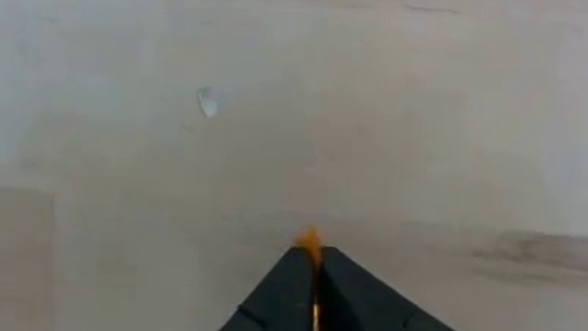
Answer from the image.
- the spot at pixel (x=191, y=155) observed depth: 11 cm
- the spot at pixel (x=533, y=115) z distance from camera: 11 cm
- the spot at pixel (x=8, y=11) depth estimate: 10 cm
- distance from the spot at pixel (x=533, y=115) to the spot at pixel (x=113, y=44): 9 cm
